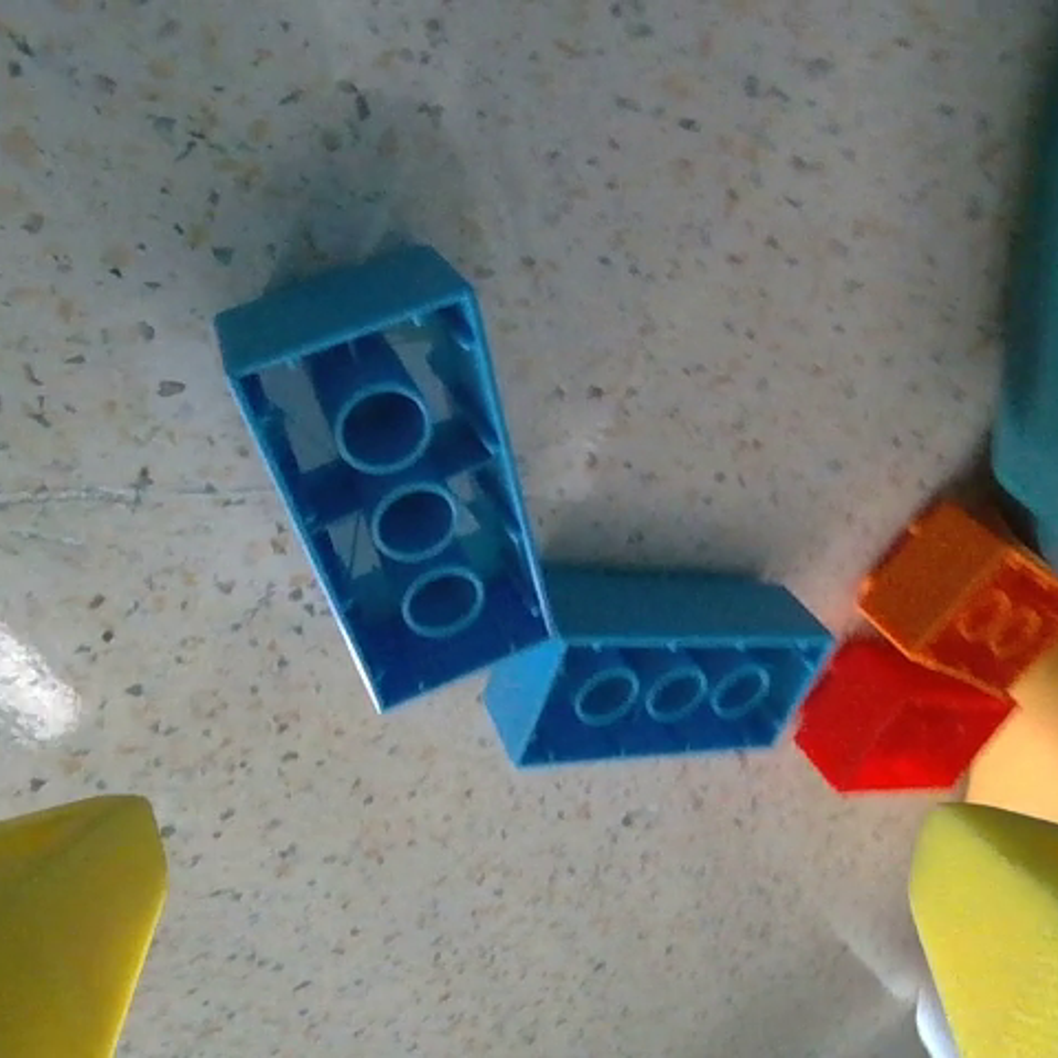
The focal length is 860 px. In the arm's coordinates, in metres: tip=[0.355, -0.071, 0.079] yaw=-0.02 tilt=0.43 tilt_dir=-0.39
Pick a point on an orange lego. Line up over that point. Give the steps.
Orange lego: at (966, 600)
Spot straight below the gripper: (411, 585)
Offset right in the picture ≈ 0.120 m
Offset up in the picture ≈ -0.040 m
Picture right, in the arm's axes = (cos(yaw), sin(yaw)) = (cos(-0.02), sin(-0.02)) = (1.000, -0.020)
Picture up, in the arm's axes = (-sin(yaw), cos(yaw)) = (0.020, 1.000)
Move = offset right · picture right + offset up · picture up = 0.120 · (1.000, -0.020) + (-0.040) · (0.020, 1.000) = (0.119, -0.042) m
New position = tip + move = (0.355, -0.071) + (0.119, -0.042) = (0.474, -0.113) m
Distance to move = √(0.119² + (-0.042)²) = 0.126 m
Lined up before the move (within 0.02 m)? 0.126 ≥ 0.02, so no
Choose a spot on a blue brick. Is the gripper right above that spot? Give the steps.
Blue brick: at (358, 369)
Spot straight below the gripper: (411, 585)
Offset right in the picture ≈ -0.004 m
Offset up in the picture ≈ 0.034 m
Picture right, in the arm's axes = (cos(yaw), sin(yaw)) = (cos(-0.02), sin(-0.02)) = (1.000, -0.020)
Picture up, in the arm's axes = (-sin(yaw), cos(yaw)) = (0.020, 1.000)
Move = offset right · picture right + offset up · picture up = -0.004 · (1.000, -0.020) + 0.034 · (0.020, 1.000) = (-0.003, 0.034) m
New position = tip + move = (0.355, -0.071) + (-0.003, 0.034) = (0.352, -0.037) m
Distance to move = √((-0.003)² + 0.034²) = 0.034 m
Lined up (within 0.02 m)? 0.034 ≥ 0.02, so no
